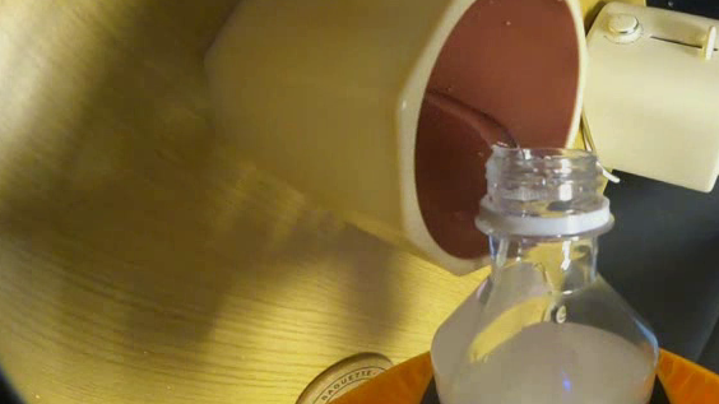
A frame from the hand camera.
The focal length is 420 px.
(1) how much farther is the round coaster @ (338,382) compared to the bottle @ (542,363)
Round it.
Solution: 15 centimeters
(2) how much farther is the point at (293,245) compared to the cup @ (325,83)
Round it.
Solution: 12 centimeters
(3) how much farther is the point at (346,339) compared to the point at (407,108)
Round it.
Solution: 17 centimeters
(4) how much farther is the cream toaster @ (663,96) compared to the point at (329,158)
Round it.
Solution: 18 centimeters
